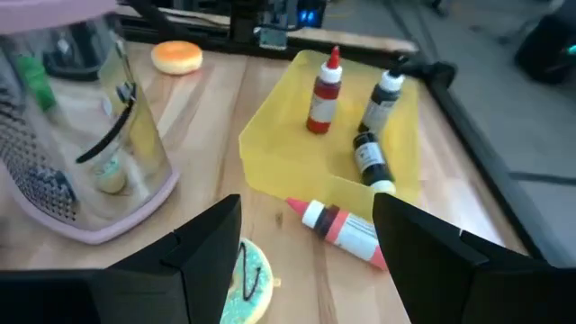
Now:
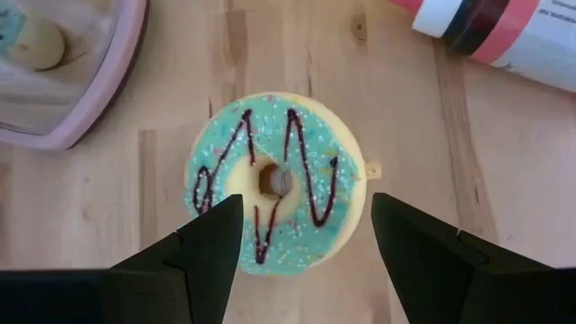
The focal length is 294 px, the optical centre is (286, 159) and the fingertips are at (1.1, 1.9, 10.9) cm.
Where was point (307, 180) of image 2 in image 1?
[244, 276]
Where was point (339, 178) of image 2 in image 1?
[260, 277]
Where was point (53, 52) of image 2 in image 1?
[116, 186]
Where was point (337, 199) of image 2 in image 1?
[258, 288]
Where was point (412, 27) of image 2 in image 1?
[302, 222]
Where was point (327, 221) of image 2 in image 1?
[250, 298]
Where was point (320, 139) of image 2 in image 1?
[254, 257]
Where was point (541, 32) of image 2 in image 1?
[347, 230]
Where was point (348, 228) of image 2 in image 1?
[262, 305]
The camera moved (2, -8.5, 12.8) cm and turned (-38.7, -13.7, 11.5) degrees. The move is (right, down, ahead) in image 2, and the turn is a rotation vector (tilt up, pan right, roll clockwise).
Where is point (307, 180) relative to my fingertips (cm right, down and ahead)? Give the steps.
Same point in image 1: (244, 276)
Lens distortion: small
With the camera's turn undone = (244, 276) rotated by (38.7, 13.7, -11.5) degrees = (320, 68)
Disparity in y = 68 - 180 = -112 px
Pixels from centre = 68 - 159 = -91 px
Depth = (focal length × move down - pixels from centre × move ahead) / disparity = (294 × (-8.5) - (-91) × 12.8) / (-112) = (-2499 - (-1164.8)) / (-112) = -1334.2 / (-112) = 11.9 cm
Right of the camera = (x - centre x) × depth / focal length = (307 - 286) × 11.9 / 294 = 0.8 cm
Down from the camera = (y - centre y) × depth / focal length = (180 - 159) × 11.9 / 294 = 0.8 cm
From the fingertips = (right, down, depth) - fingertips = (0.8, 0.8, 11.9) - (1.1, 1.9, 10.9) = (-0.3, -1.1, 1.0) cm
If I closed now, would that point be between the fingertips? maybe
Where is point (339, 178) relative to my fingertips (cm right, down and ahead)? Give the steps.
Same point in image 1: (260, 277)
Lens distortion: small
With the camera's turn undone = (260, 277) rotated by (38.7, 13.7, -11.5) degrees = (336, 66)
Disparity in y = 66 - 178 = -112 px
Pixels from centre = 66 - 159 = -93 px
Depth = (focal length × move down - pixels from centre × move ahead) / disparity = (294 × (-8.5) - (-93) × 12.8) / (-112) = (-2499 - (-1190.4)) / (-112) = -1308.6 / (-112) = 11.7 cm
Right of the camera = (x - centre x) × depth / focal length = (339 - 286) × 11.7 / 294 = 2.1 cm
Down from the camera = (y - centre y) × depth / focal length = (178 - 159) × 11.7 / 294 = 0.8 cm
From the fingertips = (right, down, depth) - fingertips = (2.1, 0.8, 11.7) - (1.1, 1.9, 10.9) = (1.0, -1.1, 0.8) cm
If I closed now, would that point be between the fingertips? maybe
